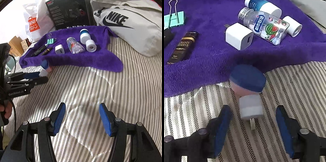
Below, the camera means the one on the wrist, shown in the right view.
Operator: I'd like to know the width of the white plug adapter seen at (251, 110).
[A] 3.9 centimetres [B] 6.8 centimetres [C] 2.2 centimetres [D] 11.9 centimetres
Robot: C
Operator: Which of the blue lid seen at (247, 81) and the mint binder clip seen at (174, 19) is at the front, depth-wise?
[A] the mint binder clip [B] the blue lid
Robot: B
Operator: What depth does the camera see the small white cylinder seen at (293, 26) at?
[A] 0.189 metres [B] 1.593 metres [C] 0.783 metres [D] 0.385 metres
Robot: A
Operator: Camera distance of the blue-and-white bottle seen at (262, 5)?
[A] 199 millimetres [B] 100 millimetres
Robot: A
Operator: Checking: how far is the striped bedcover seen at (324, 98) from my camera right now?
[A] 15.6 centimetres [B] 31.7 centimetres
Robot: A
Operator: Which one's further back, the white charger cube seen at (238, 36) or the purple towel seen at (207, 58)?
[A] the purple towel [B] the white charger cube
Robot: B
